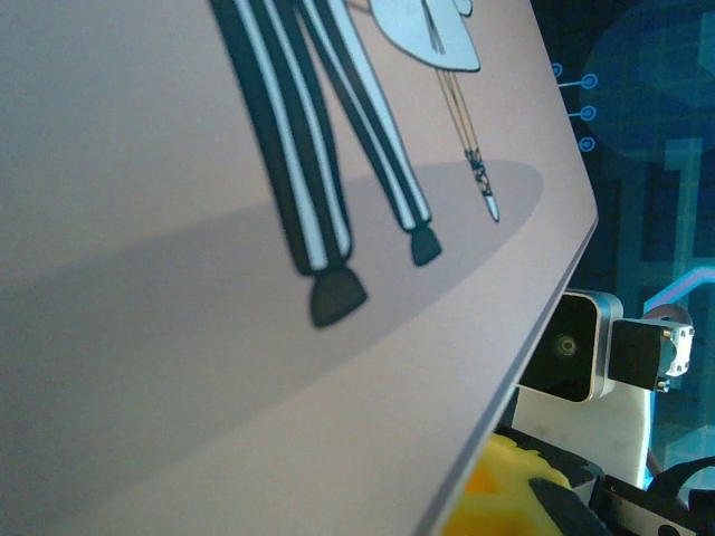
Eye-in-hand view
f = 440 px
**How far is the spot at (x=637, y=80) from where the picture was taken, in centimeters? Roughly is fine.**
50 centimeters, roughly.

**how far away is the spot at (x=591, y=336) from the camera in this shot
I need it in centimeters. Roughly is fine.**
Looks like 16 centimeters.

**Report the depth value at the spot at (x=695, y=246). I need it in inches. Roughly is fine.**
19 inches or so.

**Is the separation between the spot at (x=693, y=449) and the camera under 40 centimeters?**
No

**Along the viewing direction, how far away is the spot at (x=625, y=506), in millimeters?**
Roughly 148 millimeters.

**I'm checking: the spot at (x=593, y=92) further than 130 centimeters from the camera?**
No

